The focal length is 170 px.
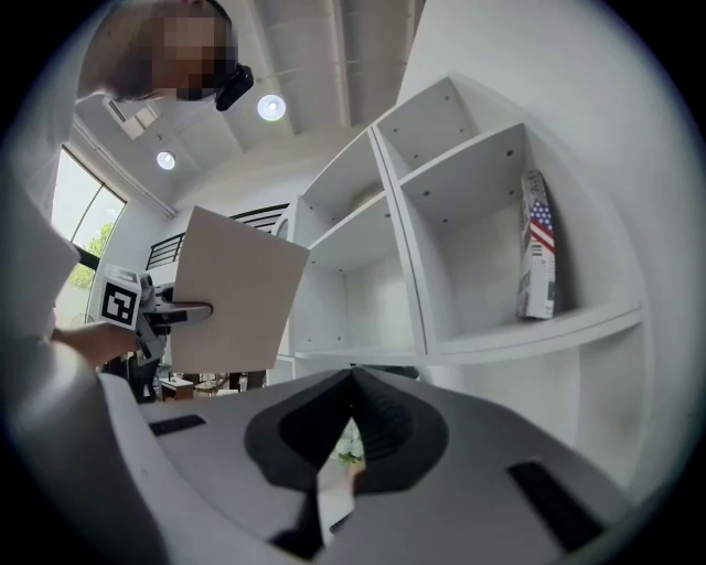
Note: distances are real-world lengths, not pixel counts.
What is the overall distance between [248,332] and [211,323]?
0.254ft

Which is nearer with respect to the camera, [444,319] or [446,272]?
[444,319]

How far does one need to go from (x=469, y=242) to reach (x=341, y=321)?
51.4cm

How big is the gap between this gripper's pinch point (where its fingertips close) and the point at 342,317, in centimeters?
55.6

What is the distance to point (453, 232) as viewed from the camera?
420 millimetres

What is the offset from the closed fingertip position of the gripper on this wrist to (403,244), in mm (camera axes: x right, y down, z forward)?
(91, -120, 163)

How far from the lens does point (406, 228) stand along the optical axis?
0.883ft

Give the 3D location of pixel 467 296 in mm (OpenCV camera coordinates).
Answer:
(292, 32, 378)

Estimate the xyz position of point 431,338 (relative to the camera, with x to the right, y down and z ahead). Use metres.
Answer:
(0.108, 0.075, 0.210)

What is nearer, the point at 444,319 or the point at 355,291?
the point at 444,319

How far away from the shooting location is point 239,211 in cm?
294.9

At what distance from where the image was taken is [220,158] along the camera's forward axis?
11.205ft

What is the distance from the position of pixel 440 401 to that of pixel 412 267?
21.4 cm

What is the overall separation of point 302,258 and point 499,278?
46.2 centimetres

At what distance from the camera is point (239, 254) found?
258mm

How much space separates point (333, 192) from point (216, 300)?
0.610 meters

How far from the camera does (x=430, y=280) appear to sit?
0.251 meters

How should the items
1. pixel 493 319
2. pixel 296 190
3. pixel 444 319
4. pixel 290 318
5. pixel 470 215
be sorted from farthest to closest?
1. pixel 296 190
2. pixel 290 318
3. pixel 470 215
4. pixel 493 319
5. pixel 444 319

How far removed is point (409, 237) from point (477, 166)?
202 mm

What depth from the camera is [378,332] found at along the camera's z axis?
0.560 m

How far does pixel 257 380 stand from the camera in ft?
5.353

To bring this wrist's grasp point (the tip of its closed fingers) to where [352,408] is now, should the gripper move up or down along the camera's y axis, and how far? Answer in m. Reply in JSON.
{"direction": "down", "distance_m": 0.034}

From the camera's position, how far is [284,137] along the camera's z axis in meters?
3.554

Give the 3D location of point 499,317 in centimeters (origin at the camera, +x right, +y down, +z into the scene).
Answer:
(34.5, 7.9, 31.5)

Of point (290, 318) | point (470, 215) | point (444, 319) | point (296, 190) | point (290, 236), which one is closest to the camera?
point (444, 319)

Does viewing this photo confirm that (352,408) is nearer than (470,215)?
Yes

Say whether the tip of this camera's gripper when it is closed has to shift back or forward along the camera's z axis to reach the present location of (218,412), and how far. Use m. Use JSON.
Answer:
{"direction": "back", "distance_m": 0.062}
